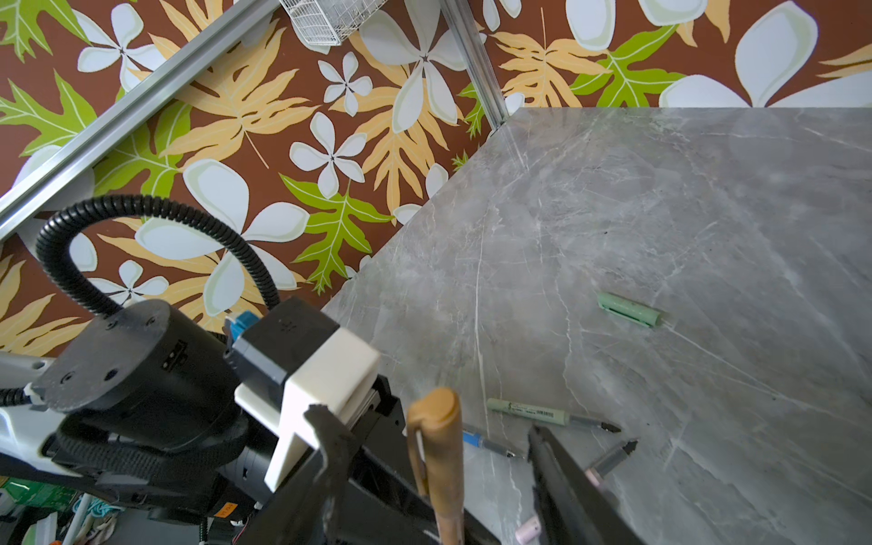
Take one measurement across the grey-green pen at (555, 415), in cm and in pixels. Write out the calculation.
Real size ≈ 12.3 cm
Opposite edges: (486, 403), (620, 428)
Apparent size = √((620 − 486)² + (428 − 403)²) = 136 px
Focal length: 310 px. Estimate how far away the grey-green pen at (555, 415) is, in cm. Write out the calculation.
Depth = focal length × real size / apparent size = 310 × 12.3 / 136 = 28.0 cm
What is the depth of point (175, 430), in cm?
15.4
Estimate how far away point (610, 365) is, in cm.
29.5
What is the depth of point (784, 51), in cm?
32.9
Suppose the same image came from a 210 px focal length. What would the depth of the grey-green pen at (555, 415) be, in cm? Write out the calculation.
Depth = focal length × real size / apparent size = 210 × 12.3 / 136 = 19.0 cm
